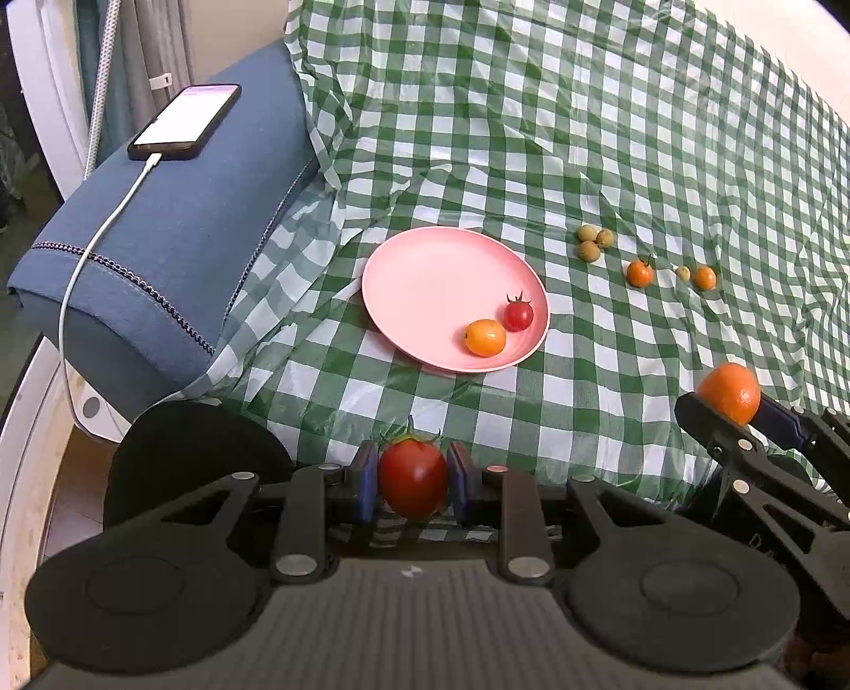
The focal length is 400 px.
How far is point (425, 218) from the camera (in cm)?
48.8
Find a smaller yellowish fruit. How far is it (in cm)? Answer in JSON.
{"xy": [588, 250], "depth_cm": 47.9}
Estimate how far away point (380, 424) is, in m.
0.332
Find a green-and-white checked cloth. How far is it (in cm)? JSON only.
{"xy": [520, 123], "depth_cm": 55.1}
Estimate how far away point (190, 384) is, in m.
0.273
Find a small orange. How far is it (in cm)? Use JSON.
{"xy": [730, 389], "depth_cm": 13.7}
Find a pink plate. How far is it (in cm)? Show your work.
Pixel: (429, 281)
Edges: (362, 282), (549, 317)
Apparent size = √((549 − 362)² + (317 − 282)²) = 190 px
True size ≈ 19.5 cm
Distance = focal length × true size / apparent size = 400 × 19.5 / 190 = 41.1 cm
